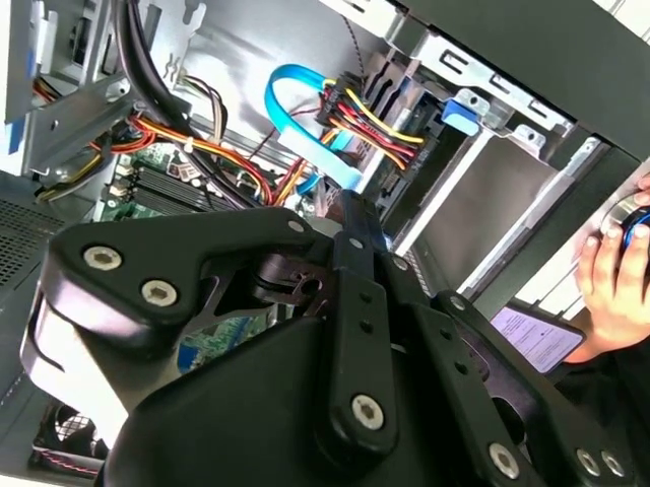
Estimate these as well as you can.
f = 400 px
### What's the distance from my viewpoint to the point at (x=101, y=416)?
6.8 centimeters.

### Tell me: the point at (x=78, y=316) or the point at (x=402, y=220), which is nearer the camera?
The point at (x=78, y=316).

### Measure how far the point at (x=402, y=220) and the point at (x=527, y=443) are from each other.
13.9 centimeters.

### Out of the point at (x=457, y=194) and the point at (x=527, y=42), which one is the farther away?
The point at (x=457, y=194).

